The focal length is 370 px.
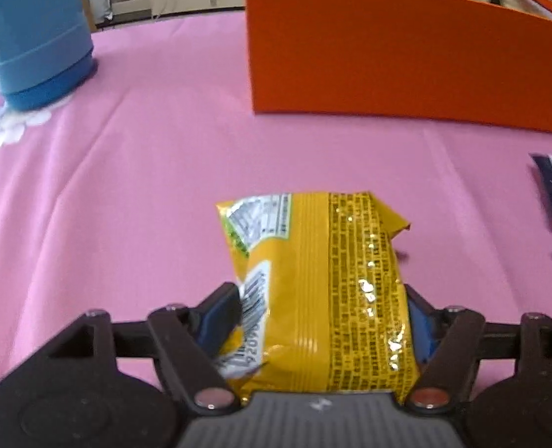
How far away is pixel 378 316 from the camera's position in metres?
0.116

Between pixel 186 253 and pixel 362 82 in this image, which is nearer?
pixel 186 253

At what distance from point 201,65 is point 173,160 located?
148 mm

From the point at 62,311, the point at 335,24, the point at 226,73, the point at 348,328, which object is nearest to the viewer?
the point at 348,328

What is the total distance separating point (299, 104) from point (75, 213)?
17.4 centimetres

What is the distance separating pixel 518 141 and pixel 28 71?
0.455m

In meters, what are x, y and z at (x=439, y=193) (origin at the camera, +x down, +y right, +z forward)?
(-0.018, 0.099, 0.207)

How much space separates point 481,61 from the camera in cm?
21.0

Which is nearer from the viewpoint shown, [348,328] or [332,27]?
[348,328]

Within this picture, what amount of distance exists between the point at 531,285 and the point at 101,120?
0.334 m

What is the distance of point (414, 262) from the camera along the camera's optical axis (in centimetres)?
17.7

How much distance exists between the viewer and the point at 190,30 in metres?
0.408

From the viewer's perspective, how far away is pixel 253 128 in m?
0.258

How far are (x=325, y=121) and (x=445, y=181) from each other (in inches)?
3.83

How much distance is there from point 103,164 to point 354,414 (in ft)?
0.797

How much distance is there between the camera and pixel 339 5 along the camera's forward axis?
19.4cm

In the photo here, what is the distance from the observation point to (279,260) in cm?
13.1

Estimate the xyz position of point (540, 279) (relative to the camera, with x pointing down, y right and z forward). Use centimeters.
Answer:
(3.3, 14.2, 16.1)

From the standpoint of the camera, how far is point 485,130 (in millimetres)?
250

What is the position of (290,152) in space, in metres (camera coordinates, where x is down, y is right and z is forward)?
(-0.047, 0.009, 0.238)

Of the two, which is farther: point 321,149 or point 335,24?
point 321,149

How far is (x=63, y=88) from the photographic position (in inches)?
12.55

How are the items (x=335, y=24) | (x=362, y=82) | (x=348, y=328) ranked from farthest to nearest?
(x=362, y=82) > (x=335, y=24) > (x=348, y=328)
